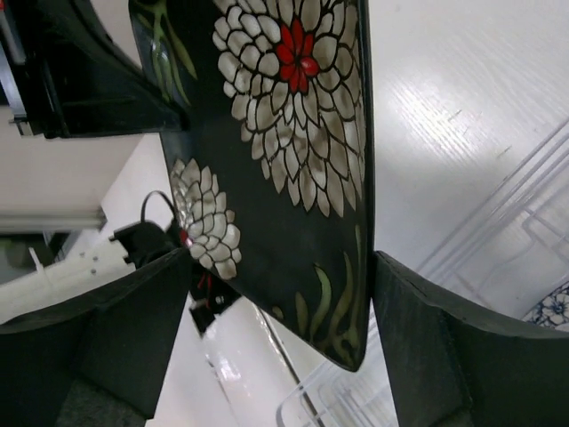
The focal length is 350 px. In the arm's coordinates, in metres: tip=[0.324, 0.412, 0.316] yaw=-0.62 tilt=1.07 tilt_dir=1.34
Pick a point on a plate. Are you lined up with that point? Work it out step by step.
Plate: pixel (284, 133)
Spot straight below the gripper: (314, 253)
Gap right in the image: about -0.008 m
Gap up in the image: about 0.057 m
Image right, in the arm's axes = (cos(yaw), sin(yaw)) = (cos(-0.62), sin(-0.62)) = (0.814, -0.581)
Image up, in the arm's axes = (-sin(yaw), cos(yaw)) = (0.581, 0.814)
Move = gap right * image right + gap up * image up = -0.008 * (0.814, -0.581) + 0.057 * (0.581, 0.814) = (0.027, 0.051) m
New position = tip + move = (0.324, 0.412) + (0.027, 0.051) = (0.351, 0.463) m
Length of the move = sqrt(0.027^2 + 0.051^2) = 0.058 m
Lined up (within 0.02 m)? 0.058 >= 0.02, so no
